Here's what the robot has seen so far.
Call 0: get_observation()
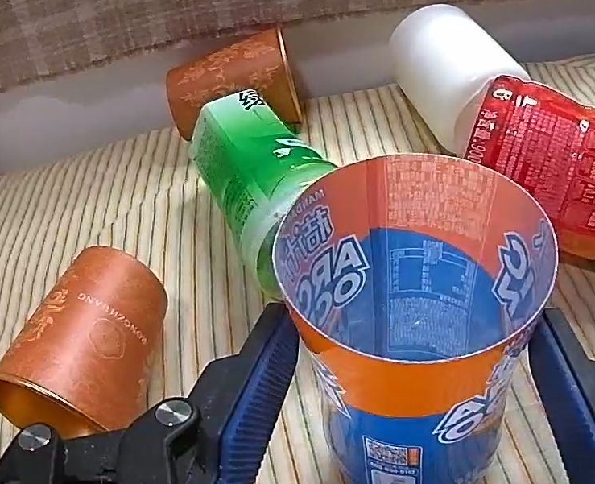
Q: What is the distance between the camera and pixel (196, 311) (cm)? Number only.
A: 25.5
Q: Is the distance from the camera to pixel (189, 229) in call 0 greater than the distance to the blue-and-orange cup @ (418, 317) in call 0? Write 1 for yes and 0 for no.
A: 1
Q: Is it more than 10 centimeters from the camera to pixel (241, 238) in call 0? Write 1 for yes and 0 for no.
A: 1
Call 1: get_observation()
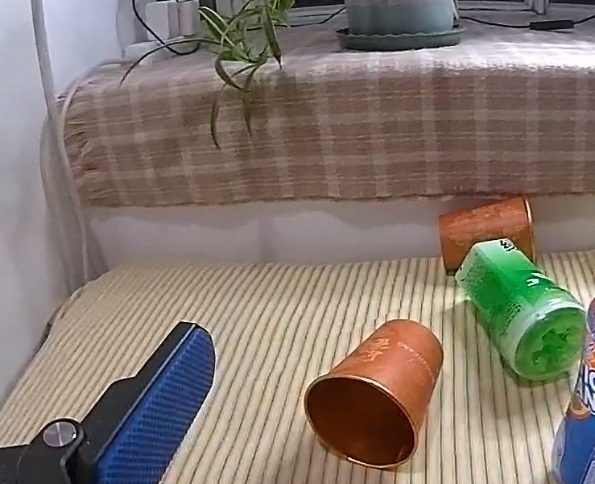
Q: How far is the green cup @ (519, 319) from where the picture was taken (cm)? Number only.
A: 29.9
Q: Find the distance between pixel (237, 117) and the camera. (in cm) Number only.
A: 46.3
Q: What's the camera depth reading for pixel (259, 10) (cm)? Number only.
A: 38.5
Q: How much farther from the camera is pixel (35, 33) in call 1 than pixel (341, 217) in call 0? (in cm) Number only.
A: 32.5
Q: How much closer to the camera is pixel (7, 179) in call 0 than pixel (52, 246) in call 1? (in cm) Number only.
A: 17.0
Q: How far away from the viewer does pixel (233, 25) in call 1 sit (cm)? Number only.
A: 40.2
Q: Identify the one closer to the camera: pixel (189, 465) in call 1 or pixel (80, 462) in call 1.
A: pixel (80, 462) in call 1
